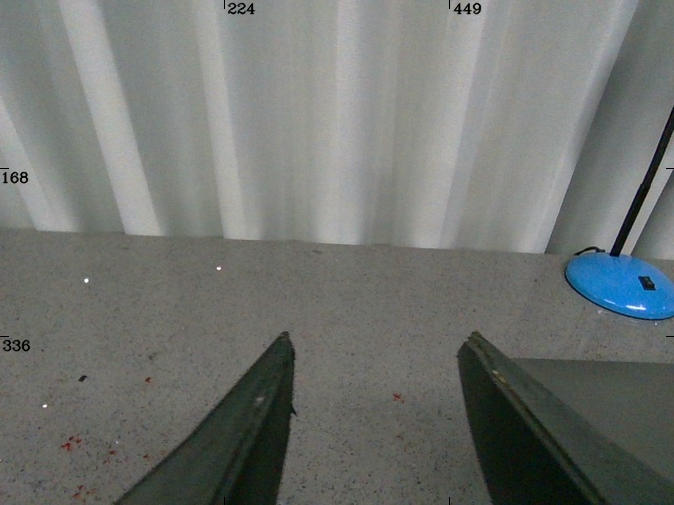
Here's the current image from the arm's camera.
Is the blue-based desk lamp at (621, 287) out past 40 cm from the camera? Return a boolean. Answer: true
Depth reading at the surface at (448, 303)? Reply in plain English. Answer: I'd say 52.5 cm.
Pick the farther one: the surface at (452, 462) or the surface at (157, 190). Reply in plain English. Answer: It's the surface at (157, 190).
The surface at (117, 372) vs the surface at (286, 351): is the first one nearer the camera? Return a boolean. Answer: false
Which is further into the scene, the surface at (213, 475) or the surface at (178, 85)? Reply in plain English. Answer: The surface at (178, 85), I'd say.
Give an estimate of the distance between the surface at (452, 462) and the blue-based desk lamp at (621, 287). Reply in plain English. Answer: Looks like 35.9 cm.
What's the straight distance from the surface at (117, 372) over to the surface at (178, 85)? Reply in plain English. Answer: Roughly 36.9 cm.
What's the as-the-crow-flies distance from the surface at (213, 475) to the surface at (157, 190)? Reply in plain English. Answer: Roughly 62.5 cm.
